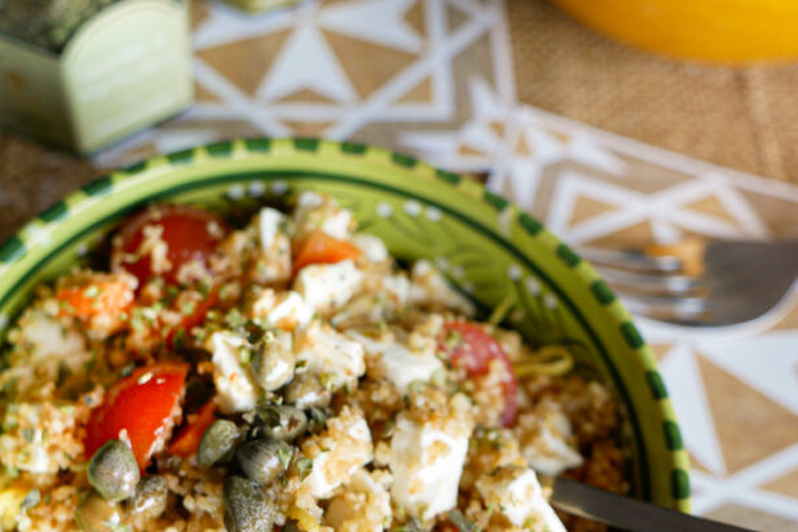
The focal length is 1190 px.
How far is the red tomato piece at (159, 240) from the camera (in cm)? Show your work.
Endpoints: (115, 268), (205, 211)
Real span ≈ 2.3 cm
Apparent span = √((205 - 115)² + (268 - 211)²) = 107 px
Depth = focal length × real span / apparent span = 1190 × 2.3 / 107 = 25.6 cm
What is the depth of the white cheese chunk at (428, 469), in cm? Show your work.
Endpoints: (428, 421), (428, 521)
Real span ≈ 1.9 cm
Apparent span = 521 - 421 = 100 px
Depth = focal length × real span / apparent span = 1190 × 1.9 / 100 = 22.6 cm
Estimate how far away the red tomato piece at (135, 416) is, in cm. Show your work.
Endpoints: (167, 362), (142, 470)
Real span ≈ 2.1 cm
Apparent span = √((167 - 142)² + (470 - 362)²) = 111 px
Depth = focal length × real span / apparent span = 1190 × 2.1 / 111 = 22.5 cm
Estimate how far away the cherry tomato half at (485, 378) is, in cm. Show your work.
Endpoints: (449, 320), (511, 425)
Real span ≈ 2.6 cm
Apparent span = √((511 - 449)² + (425 - 320)²) = 122 px
Depth = focal length × real span / apparent span = 1190 × 2.6 / 122 = 25.4 cm
